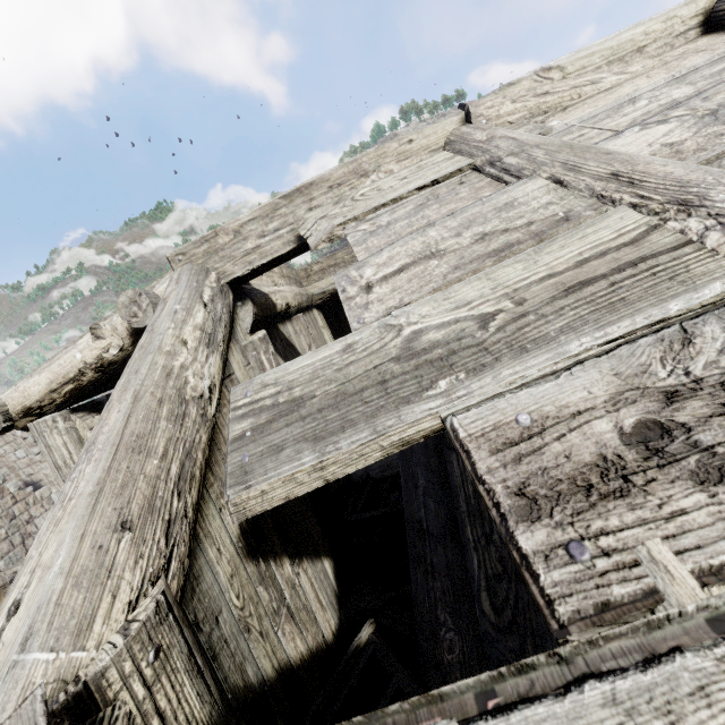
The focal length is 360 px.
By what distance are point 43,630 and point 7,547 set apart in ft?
53.8

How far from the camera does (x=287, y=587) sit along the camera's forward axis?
218cm

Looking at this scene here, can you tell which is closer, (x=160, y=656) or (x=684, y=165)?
(x=160, y=656)

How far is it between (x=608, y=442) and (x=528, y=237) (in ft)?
3.24

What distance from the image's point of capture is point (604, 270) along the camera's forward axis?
1.24m

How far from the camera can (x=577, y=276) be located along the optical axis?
1261mm

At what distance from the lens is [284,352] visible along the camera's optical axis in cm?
436

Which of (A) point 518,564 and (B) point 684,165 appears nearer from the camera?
(A) point 518,564

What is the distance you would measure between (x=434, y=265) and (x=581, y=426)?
38.8 inches

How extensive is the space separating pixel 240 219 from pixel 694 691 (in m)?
3.25

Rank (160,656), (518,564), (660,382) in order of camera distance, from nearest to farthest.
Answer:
(518,564)
(660,382)
(160,656)

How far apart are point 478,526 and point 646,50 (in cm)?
356

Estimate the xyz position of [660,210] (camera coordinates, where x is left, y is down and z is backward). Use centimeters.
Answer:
(-106, -54, -129)

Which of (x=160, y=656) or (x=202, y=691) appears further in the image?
(x=202, y=691)

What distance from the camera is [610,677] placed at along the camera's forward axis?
1.93 feet

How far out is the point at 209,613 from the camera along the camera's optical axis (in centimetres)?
149

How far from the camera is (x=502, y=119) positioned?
2639 mm

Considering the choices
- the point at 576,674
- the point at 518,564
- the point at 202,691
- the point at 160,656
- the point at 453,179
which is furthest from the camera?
the point at 453,179

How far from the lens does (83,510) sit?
125 centimetres

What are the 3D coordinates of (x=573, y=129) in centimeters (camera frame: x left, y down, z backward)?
(-131, -145, -226)

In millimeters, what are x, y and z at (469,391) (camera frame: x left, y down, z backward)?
(-331, 89, -1121)

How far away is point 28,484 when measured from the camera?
16.1 meters

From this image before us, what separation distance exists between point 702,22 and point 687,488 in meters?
3.76
